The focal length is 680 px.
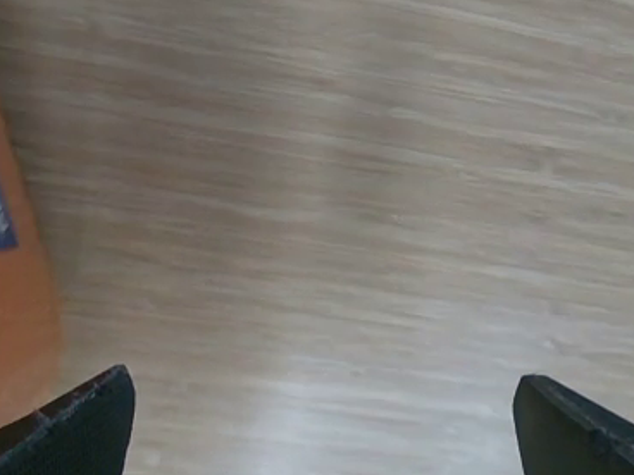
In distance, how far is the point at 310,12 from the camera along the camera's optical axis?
29.1cm

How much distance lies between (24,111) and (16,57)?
0.069 ft

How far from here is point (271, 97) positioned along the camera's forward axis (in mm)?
290

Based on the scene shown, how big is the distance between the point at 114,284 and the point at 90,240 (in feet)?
0.068

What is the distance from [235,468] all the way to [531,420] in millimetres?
190

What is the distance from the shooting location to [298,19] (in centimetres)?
29.0

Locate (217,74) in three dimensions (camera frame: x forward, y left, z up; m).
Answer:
(0.288, 0.040, 0.067)

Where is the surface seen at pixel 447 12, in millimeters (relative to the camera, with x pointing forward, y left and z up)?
(296, -56, 95)

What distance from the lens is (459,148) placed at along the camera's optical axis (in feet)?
0.978

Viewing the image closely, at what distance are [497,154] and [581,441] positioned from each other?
0.209 metres

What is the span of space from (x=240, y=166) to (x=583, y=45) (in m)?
0.160

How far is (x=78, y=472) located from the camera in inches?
4.50

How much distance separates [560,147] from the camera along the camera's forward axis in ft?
0.991

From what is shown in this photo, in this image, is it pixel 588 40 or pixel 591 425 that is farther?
pixel 588 40

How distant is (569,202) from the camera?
0.995 feet

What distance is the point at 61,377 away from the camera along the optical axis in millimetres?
284

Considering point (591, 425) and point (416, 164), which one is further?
point (416, 164)

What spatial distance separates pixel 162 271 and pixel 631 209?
0.694 ft

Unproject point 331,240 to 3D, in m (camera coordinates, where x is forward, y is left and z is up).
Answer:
(0.294, -0.007, -0.002)

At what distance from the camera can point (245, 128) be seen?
29.0 cm
